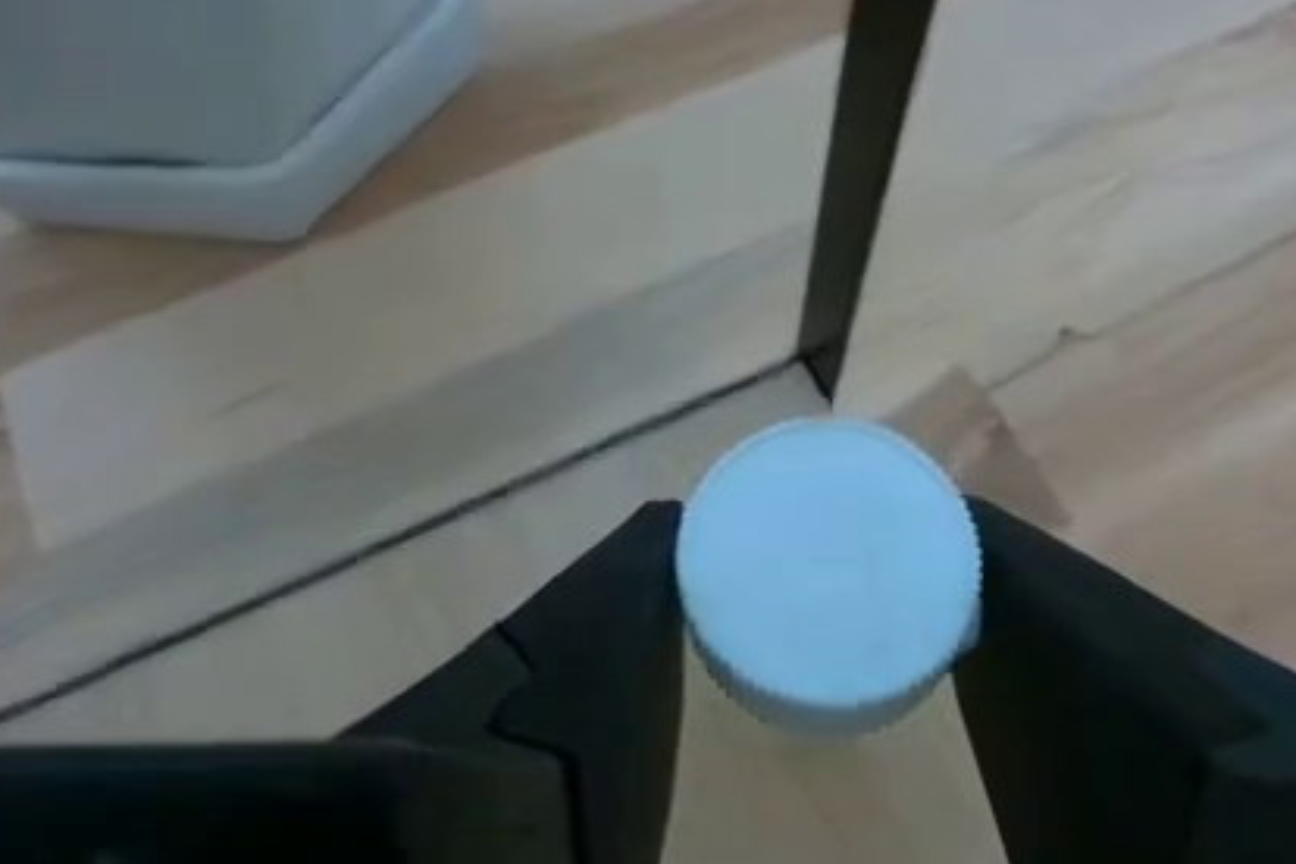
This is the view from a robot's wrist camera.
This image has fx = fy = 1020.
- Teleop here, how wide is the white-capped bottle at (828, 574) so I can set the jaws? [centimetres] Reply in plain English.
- Width-wise, the white-capped bottle at (828, 574) comes in at 2.7 cm.
